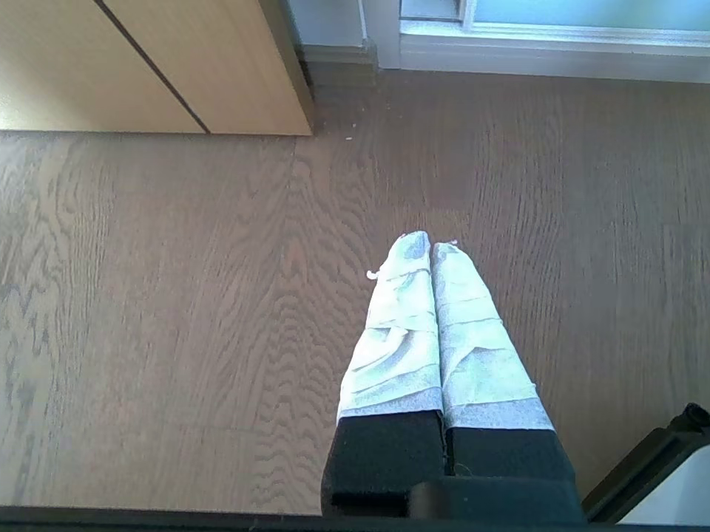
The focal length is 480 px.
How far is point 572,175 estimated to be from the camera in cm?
67.5

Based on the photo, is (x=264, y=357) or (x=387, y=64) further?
(x=387, y=64)

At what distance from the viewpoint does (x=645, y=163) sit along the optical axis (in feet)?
2.198

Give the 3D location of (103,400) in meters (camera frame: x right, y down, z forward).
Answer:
(-0.334, 0.179, 0.657)

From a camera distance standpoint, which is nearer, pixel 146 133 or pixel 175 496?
pixel 175 496

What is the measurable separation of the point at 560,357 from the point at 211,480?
0.477 m

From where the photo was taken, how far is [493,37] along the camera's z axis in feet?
2.169

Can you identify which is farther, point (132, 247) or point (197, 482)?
point (132, 247)

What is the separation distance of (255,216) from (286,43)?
24.0cm

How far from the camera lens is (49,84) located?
621 millimetres

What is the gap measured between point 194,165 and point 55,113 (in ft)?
0.632

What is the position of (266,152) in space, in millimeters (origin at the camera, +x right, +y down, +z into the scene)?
(-129, -166, 721)

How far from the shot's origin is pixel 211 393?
0.646 m

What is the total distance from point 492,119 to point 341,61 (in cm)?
23.3

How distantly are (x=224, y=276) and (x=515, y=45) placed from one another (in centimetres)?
51.8

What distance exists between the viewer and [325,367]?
0.642 metres

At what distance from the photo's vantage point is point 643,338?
616 millimetres

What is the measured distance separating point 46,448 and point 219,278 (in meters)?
0.310

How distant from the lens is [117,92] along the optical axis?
2.058 ft

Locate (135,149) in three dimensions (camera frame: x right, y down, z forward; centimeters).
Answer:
(-32.4, -17.2, 73.8)

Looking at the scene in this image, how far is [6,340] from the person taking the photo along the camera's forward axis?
2.258ft
